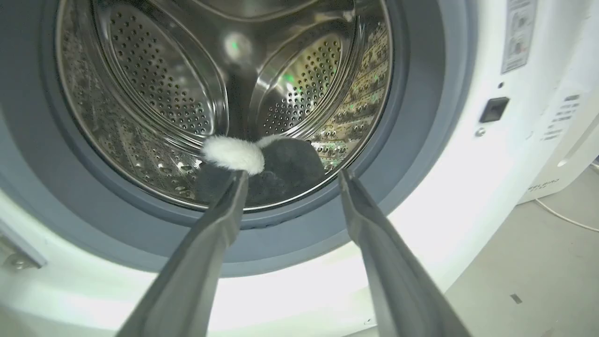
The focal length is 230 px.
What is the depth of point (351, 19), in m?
0.484
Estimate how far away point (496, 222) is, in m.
0.290
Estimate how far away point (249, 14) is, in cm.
43.9
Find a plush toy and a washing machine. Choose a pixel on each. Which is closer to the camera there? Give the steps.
Plush toy: pixel (279, 160), depth: about 36.9 cm
Washing machine: pixel (421, 85), depth: about 18.9 cm
Comparison: 18.9 < 36.9
Closer to the camera: washing machine
